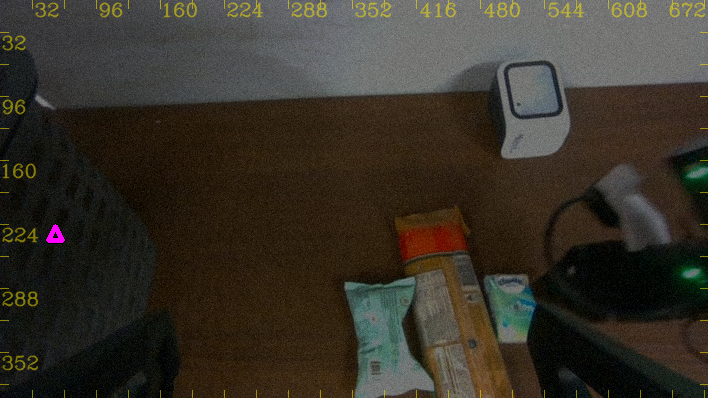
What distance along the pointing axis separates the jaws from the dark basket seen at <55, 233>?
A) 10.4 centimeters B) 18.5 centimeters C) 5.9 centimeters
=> B
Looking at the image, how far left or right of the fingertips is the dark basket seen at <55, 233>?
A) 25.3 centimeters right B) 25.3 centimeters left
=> B
